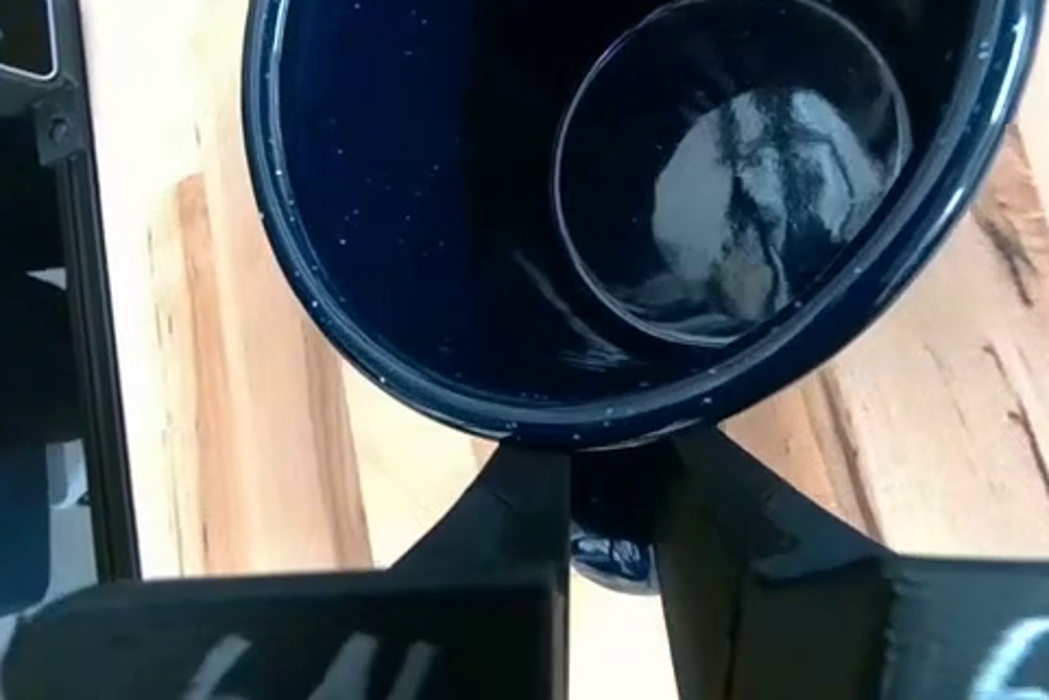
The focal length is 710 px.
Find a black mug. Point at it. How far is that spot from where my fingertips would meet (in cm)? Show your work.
Where the fingertips would meet: pixel (615, 428), depth ≈ 10.9 cm
Black mug: pixel (624, 129), depth ≈ 14.6 cm
Forward = object depth − fingertip depth = 14.6 − 10.9 = 3.7 cm
Right of the fingertips ≈ 0.5 cm
Down from the fingertips ≈ -5.6 cm
Distance = √(forward² + right² + down²) = √(3.7² + 0.5² + (-5.6)²) = 6.7 cm
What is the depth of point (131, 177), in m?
0.26
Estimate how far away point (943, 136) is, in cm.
6.6
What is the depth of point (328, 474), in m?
0.21
